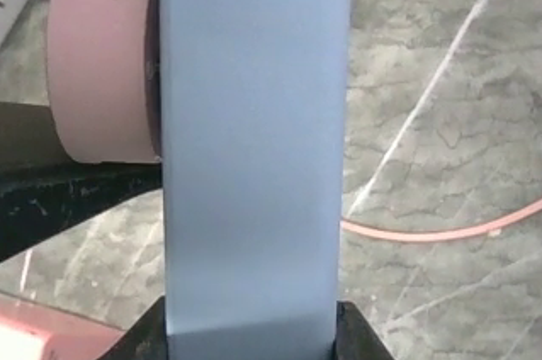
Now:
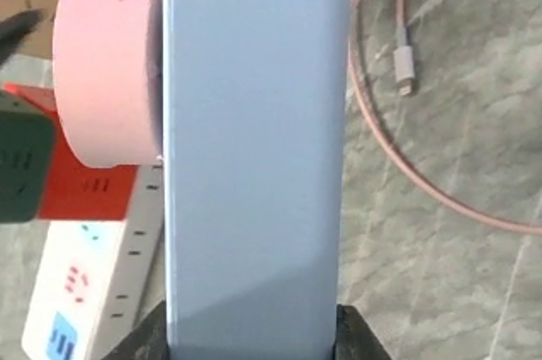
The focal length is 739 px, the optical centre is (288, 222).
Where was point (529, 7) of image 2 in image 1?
[390, 7]
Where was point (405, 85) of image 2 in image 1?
hidden
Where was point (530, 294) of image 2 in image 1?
hidden
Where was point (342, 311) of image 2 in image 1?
on the gripper
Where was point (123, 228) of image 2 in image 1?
out of view
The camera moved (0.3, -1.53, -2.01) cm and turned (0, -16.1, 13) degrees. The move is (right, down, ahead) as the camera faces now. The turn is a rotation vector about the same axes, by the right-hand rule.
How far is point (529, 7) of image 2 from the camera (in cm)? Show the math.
In image 1: (390, 7)
Lens distortion: small
Corrected for the turn = (390, 7) rotated by (0, 16.1, -13) degrees = (557, -52)
Parallax in y = -52 - 7 = -59 px
Pixels from centre = -52 - 222 = -274 px
Depth = (focal length × move down - pixels from centre × move ahead) / parallax = (739 × (-1.53) - (-274) × (-2.01)) / (-59) = (-1130.67 - 550.74) / (-59) = -1681.41 / (-59) = 28.5 cm
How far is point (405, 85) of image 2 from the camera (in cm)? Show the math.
In image 1: hidden, so can't triangulate
Depth ≈ 31.9 cm
